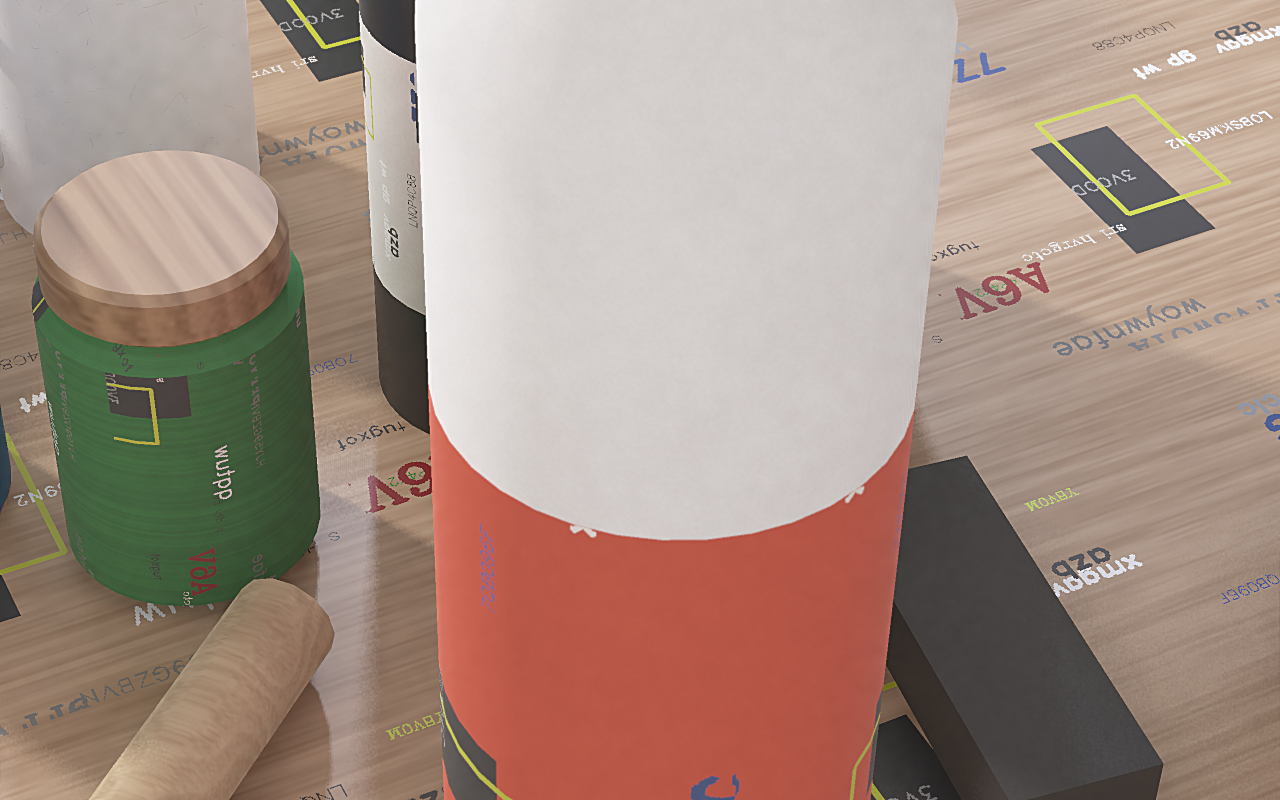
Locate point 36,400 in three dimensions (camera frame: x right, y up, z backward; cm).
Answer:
(-15.7, 0.0, -73.1)

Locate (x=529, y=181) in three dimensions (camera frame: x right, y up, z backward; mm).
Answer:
(-17, 34, -434)

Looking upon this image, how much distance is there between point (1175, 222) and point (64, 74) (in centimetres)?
31.0

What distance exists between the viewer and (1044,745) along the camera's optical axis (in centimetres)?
62.0

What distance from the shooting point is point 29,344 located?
2.452ft

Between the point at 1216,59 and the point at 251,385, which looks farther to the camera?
the point at 1216,59

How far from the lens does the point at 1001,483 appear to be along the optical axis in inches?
28.14

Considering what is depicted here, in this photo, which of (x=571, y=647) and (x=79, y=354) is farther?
(x=79, y=354)

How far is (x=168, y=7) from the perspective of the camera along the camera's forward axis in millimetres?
731

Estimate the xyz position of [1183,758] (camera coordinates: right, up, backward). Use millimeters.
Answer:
(125, -82, -647)

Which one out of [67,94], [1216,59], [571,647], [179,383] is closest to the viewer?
[571,647]

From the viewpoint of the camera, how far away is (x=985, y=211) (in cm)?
80.0

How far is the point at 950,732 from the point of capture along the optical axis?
63.4 cm

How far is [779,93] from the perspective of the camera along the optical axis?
1.389 feet

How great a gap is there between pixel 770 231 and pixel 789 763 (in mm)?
129

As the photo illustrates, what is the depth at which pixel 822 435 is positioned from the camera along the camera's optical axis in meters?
0.469

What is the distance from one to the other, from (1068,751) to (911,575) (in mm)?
62

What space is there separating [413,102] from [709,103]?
0.799 feet

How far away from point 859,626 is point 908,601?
140 millimetres

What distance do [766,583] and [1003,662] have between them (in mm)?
166

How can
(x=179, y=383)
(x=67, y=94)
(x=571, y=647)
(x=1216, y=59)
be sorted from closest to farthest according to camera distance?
(x=571, y=647) < (x=179, y=383) < (x=67, y=94) < (x=1216, y=59)

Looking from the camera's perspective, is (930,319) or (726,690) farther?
(930,319)

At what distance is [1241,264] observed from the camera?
784 millimetres
